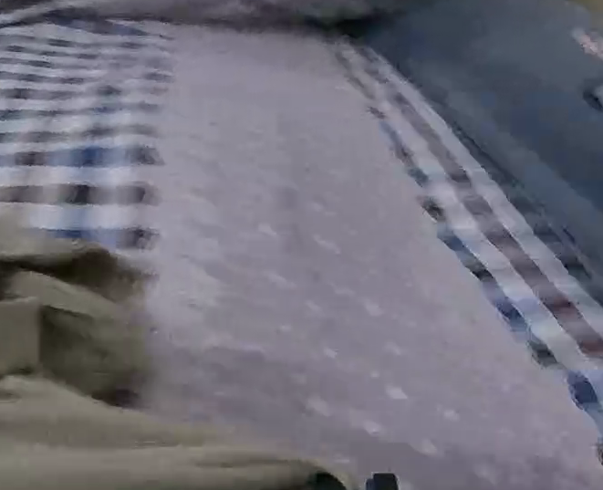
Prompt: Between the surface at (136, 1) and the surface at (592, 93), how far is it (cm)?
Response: roughly 59cm

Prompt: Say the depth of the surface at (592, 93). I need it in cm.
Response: Around 53cm.

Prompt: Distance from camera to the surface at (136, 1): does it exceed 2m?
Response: Nope.

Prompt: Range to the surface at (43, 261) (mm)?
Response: Depth: 279mm.

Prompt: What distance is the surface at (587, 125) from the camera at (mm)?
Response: The surface at (587, 125) sits about 499mm away.

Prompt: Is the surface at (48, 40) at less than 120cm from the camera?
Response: Yep.

